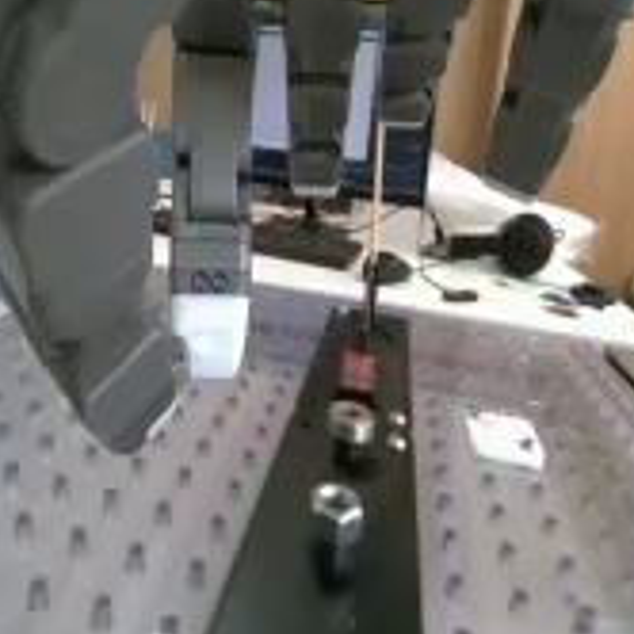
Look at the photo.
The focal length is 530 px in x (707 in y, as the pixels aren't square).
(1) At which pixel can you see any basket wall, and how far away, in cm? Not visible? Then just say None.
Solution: None
